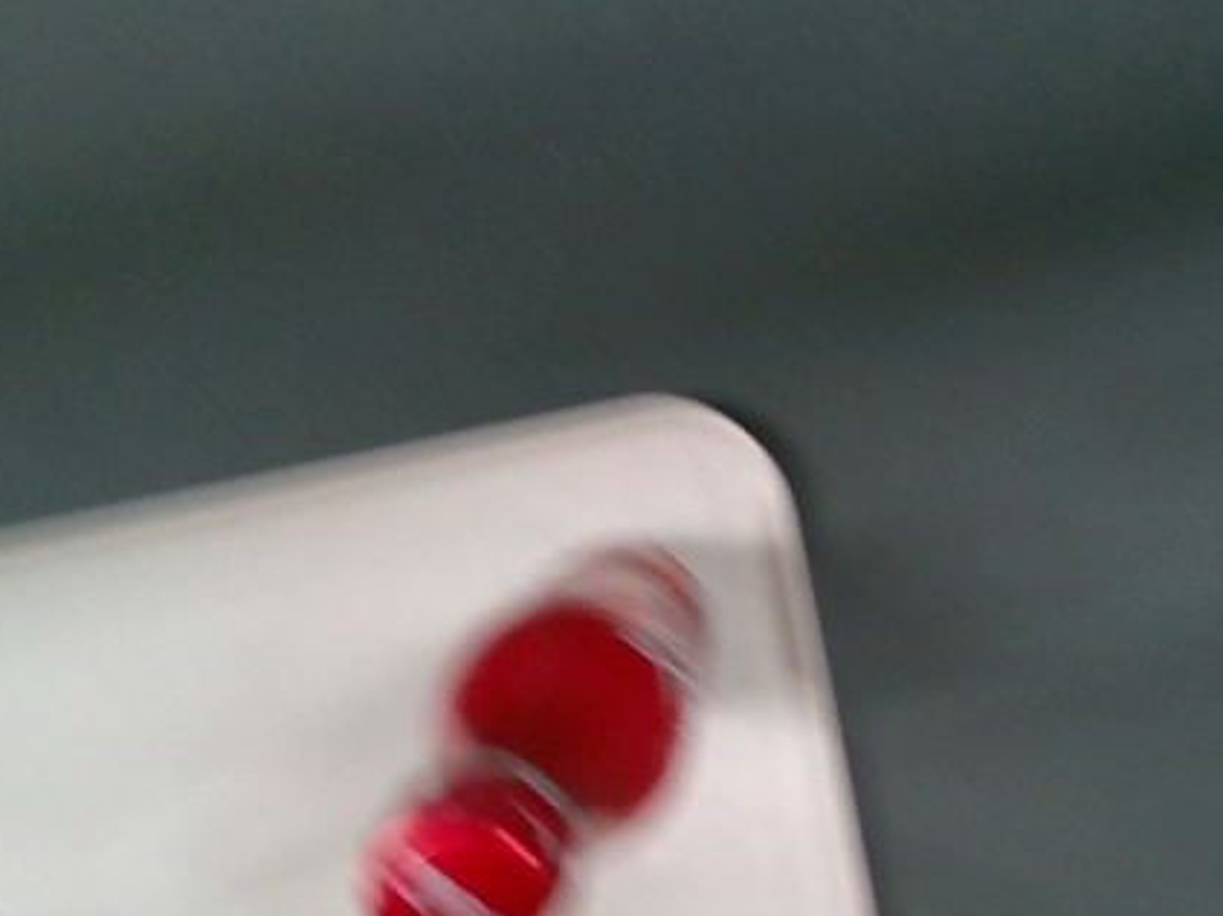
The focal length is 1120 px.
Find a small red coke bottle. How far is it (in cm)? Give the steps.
Pixel: (566, 705)
Opposite edges: (452, 681), (610, 825)
Apparent size = sqrt((610 - 452)^2 + (825 - 681)^2) = 214 px
True size ≈ 4.2 cm
Depth = focal length * true size / apparent size = 1120 * 4.2 / 214 = 22.0 cm
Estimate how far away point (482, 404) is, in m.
0.306
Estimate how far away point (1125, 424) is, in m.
0.306
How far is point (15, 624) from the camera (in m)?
0.318
